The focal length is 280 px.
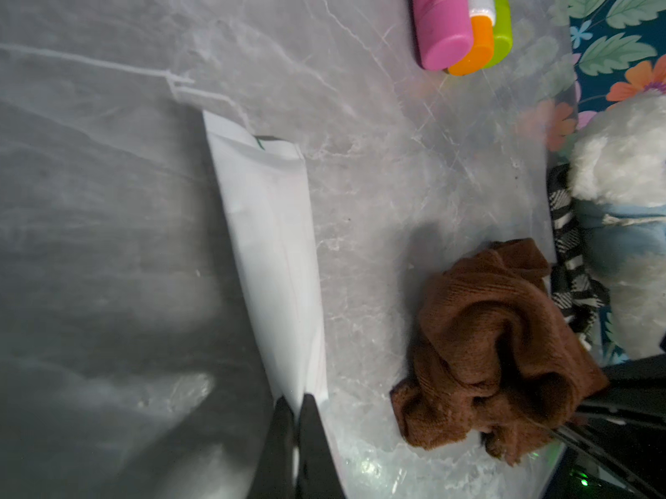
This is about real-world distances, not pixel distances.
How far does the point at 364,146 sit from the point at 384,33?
70 millimetres

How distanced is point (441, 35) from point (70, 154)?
0.193 metres

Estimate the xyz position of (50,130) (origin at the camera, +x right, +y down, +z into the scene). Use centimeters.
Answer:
(-8.0, -3.2, 7.1)

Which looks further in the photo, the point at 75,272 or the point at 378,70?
the point at 378,70

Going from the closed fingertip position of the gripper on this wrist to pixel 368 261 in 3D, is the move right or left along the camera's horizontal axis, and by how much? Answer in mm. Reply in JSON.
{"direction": "right", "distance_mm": 28}

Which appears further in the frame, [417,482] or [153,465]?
[417,482]

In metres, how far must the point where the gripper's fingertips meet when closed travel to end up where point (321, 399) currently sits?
0.022

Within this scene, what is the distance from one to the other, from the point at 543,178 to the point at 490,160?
0.132m

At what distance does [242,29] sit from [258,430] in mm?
151

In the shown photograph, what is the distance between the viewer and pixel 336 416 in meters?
0.133

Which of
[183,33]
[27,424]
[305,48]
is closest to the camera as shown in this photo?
[27,424]

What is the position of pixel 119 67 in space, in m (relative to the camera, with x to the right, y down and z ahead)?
(-0.068, -0.054, 0.082)

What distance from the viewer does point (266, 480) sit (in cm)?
6.1

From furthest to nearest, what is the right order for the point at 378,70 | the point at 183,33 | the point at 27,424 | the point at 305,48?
the point at 378,70
the point at 305,48
the point at 183,33
the point at 27,424

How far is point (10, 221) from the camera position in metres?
0.065

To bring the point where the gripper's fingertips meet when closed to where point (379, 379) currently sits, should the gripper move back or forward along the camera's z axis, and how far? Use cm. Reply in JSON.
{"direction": "forward", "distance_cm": 5.8}

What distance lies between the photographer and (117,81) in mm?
82

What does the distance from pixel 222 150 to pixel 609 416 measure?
7.79 inches

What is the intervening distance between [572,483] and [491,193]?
0.291 meters

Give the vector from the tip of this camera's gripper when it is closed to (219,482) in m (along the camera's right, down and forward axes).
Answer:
(-0.031, 0.029, 0.002)

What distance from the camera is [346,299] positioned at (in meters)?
0.139

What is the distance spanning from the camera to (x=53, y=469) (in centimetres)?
6.8

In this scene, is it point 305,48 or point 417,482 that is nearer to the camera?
point 305,48

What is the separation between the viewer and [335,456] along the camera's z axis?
13.1 cm

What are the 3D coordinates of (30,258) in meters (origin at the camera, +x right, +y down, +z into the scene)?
(-0.082, 0.002, 0.067)

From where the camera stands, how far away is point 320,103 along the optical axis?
0.442 ft

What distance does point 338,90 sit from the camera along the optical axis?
0.143 metres
